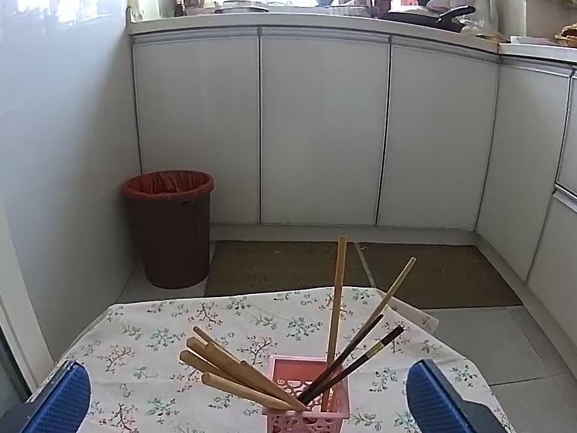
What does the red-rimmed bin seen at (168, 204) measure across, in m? 0.225 m
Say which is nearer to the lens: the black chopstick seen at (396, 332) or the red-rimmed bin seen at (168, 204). The black chopstick
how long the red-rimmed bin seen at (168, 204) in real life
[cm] 36.8 cm
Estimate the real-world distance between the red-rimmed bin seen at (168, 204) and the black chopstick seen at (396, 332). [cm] 80.1 cm
